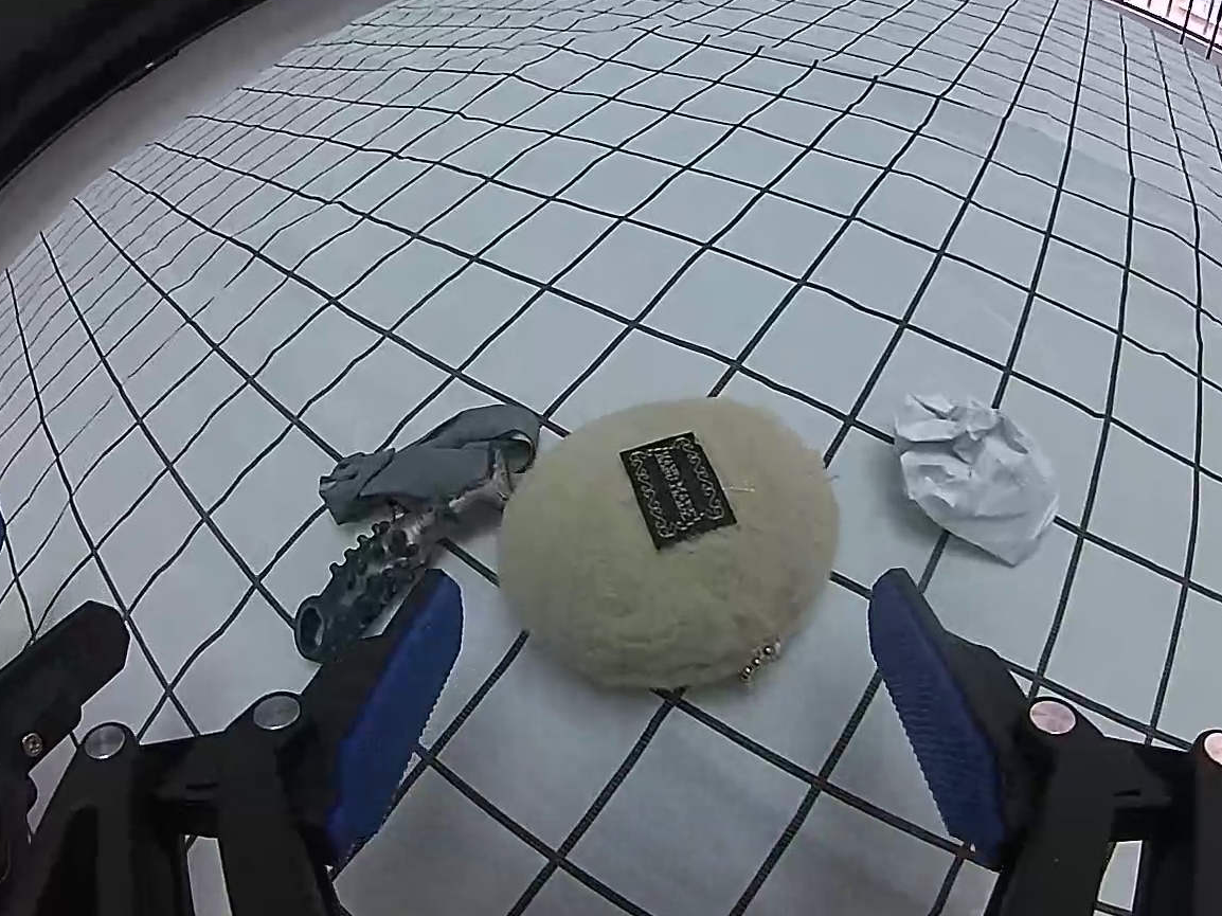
With a horizontal ruler's zero at the left edge of the photo, which has the smaller reading, the round cream fuzzy pouch or the crumpled white paper ball?
Answer: The round cream fuzzy pouch
From the middle of the image, which direction, right or left, should a sideways sweep go so that it reaches the border having never met the crumpled white paper ball?
Answer: Left
